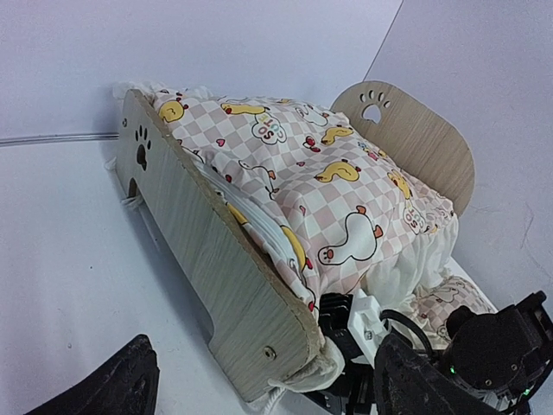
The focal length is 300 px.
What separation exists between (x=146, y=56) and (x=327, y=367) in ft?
1.810

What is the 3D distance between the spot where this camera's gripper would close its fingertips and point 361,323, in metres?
0.116

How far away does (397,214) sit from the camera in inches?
10.78

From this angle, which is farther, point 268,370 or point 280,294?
point 268,370

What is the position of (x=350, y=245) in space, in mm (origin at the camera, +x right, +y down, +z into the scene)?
(65, 34, 228)

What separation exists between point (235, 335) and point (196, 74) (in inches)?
20.00

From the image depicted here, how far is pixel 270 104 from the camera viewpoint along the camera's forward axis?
0.346 meters

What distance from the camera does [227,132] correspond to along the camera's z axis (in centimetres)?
30.0

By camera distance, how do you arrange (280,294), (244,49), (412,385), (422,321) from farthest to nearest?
(244,49) > (422,321) > (280,294) > (412,385)

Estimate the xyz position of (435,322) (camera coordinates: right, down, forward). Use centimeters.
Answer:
(25.4, 18.3, 37.6)

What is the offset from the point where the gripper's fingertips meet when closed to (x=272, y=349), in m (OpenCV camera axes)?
(0.003, 0.056, 0.107)

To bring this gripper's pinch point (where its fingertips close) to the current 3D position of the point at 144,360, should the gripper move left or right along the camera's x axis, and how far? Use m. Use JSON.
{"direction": "left", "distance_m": 0.042}

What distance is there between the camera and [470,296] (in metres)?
0.405

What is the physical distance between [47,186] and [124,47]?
27.7 cm

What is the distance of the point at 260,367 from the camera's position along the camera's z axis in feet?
0.705

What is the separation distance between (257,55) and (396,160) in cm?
37.5

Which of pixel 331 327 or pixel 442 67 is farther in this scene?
pixel 442 67

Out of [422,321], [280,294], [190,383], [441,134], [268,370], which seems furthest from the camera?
[441,134]

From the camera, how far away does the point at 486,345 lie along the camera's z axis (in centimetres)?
14.7

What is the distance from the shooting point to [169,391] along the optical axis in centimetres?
22.5

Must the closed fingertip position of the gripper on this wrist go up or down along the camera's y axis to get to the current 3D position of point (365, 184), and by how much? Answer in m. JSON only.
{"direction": "up", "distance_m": 0.070}

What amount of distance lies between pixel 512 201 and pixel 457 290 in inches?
12.94

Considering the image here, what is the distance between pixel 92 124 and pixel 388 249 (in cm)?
54.3

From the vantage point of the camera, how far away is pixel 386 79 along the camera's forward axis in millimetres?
768

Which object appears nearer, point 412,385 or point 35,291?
point 412,385

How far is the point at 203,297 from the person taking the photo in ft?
0.872

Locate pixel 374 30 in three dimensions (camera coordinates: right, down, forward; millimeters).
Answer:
(299, -490, 705)
